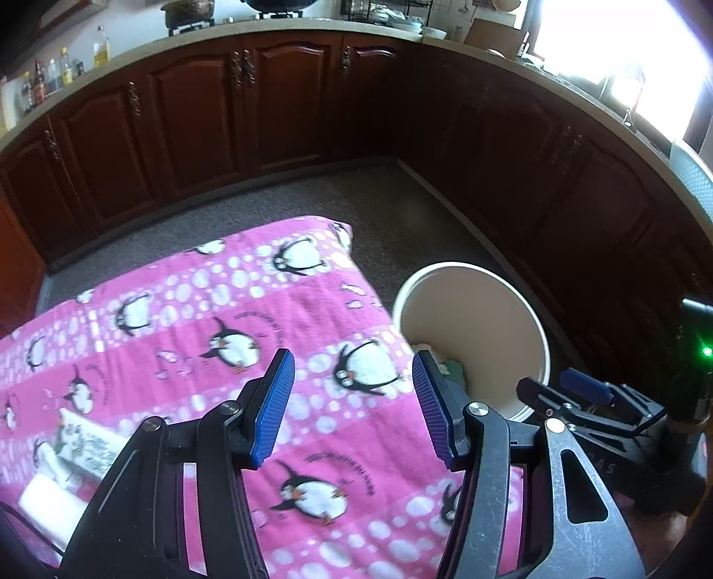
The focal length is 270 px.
- How much greater is the camera distance to pixel (489,398) than to pixel (182,284)?
A. 145 millimeters
B. 209 millimeters
- B
- What distance is pixel (434,219) from the camera at?
A. 616 millimeters
B. 1219 millimeters
- B
- Check whether pixel (244,330) lies at a greater depth than pixel (292,419).
A. Yes
B. No
- A
- How much farther from the viewer is pixel (252,102) than pixel (160,126)?
A. 137 millimeters
B. 33 millimeters
C. 67 millimeters
D. 16 millimeters
- A
